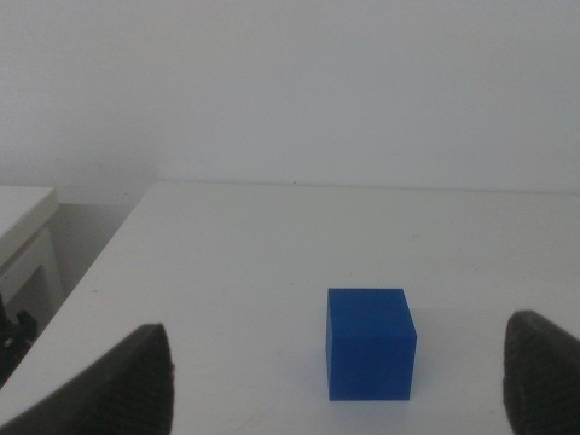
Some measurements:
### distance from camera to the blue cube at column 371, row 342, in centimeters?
31.6 cm

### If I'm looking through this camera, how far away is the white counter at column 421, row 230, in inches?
21.7 in

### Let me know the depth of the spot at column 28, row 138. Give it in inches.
26.2 in

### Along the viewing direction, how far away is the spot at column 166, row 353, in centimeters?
11.7 cm

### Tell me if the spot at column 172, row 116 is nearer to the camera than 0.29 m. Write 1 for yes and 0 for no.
0

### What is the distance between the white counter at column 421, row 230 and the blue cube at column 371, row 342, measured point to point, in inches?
10.2 in

